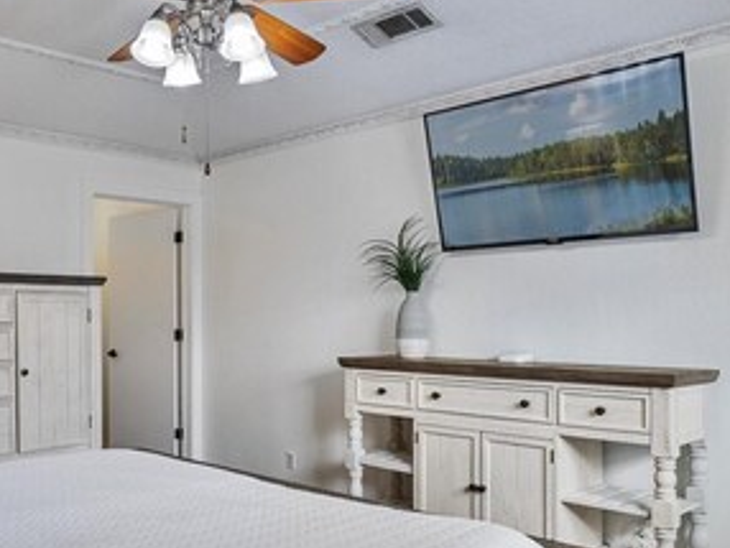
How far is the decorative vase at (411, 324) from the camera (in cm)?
403.9
